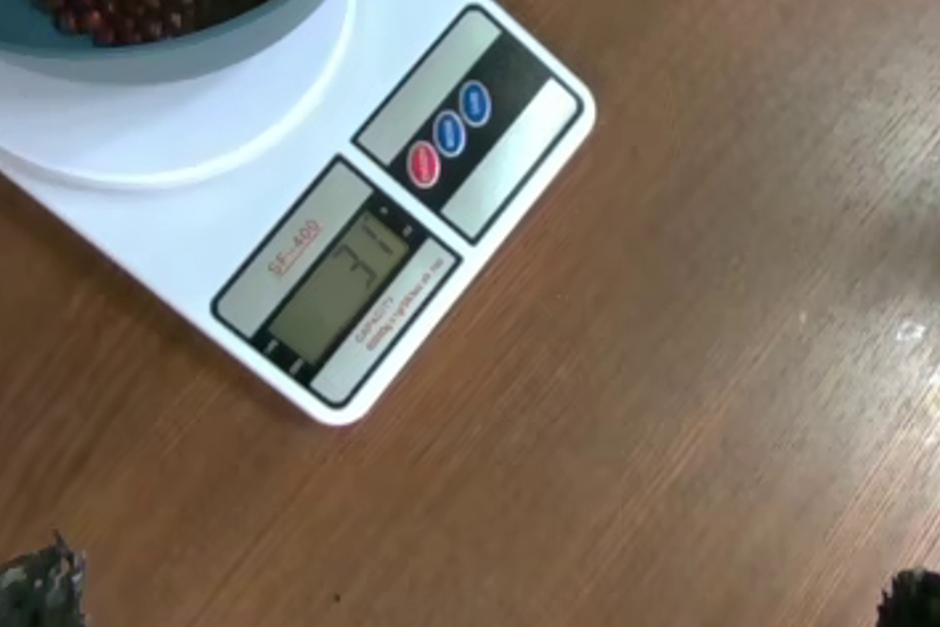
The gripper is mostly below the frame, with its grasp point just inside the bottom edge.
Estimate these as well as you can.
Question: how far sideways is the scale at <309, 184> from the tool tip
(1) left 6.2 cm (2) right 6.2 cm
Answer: 1

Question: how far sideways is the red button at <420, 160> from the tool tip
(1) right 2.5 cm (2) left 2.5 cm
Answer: 2

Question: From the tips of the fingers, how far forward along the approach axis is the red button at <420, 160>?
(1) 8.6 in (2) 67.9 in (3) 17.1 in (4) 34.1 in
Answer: 1

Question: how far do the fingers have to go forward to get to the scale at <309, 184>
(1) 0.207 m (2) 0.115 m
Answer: 1

